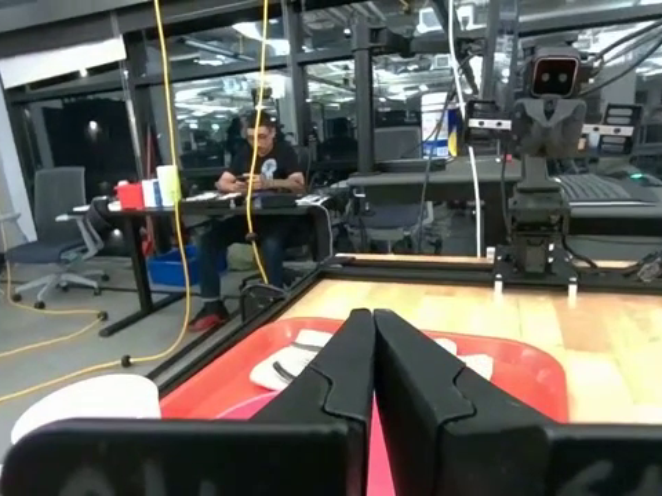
Query: Give the depth of the seated person at (x=251, y=179) relative to the camera.
Result: Roughly 6.9 feet.
Query: How far off is the spot at (x=218, y=239) from whoever took this picture?
Result: Roughly 8.6 feet.
Query: What distance is the spot at (x=356, y=290) from the camera at?
Result: Roughly 2.5 feet.
Query: What is the distance between the camera and the spot at (x=134, y=316)?
Result: Roughly 9.1 feet.
